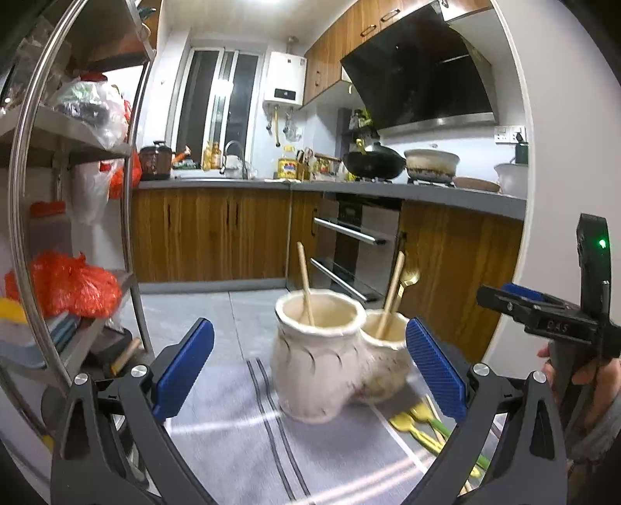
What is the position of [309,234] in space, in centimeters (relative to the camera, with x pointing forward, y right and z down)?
(135.9, 1.0, -12.2)

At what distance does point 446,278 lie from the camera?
0.532 metres

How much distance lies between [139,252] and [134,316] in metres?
0.431

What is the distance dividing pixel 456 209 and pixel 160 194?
154.6 cm

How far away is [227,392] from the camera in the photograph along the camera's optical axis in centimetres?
24.7

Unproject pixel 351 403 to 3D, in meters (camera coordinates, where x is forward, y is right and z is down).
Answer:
(0.250, 0.054, 0.181)

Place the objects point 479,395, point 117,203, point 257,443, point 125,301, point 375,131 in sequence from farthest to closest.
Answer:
point 375,131
point 125,301
point 117,203
point 257,443
point 479,395

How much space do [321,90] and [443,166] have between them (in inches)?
48.55

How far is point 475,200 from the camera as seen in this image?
41.7 cm

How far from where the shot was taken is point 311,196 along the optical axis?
4.285 feet

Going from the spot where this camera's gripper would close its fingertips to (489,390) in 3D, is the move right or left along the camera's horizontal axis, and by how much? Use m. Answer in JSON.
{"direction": "right", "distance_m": 0.059}

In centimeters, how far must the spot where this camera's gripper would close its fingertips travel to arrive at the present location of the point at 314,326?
13.0

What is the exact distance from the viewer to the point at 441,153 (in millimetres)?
751

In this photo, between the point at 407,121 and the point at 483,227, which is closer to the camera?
the point at 483,227

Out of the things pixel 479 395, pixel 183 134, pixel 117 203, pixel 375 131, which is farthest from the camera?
pixel 183 134

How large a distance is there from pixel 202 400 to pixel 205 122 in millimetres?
2270

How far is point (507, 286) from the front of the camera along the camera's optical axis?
22.1cm

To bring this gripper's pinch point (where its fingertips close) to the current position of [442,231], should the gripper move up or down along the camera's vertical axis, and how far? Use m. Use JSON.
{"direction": "up", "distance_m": 0.095}

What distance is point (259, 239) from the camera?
162.7cm

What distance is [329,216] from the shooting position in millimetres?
1125

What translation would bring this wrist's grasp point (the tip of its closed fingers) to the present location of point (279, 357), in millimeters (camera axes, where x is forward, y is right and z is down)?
(74, -26, 59)

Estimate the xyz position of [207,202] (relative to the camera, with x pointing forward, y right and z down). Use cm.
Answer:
(142.2, -64.6, -34.3)

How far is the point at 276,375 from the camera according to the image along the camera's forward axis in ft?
0.687

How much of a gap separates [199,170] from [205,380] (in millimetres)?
1985

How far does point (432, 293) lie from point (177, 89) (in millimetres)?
2422

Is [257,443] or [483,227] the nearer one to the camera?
[257,443]

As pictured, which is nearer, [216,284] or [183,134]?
[216,284]
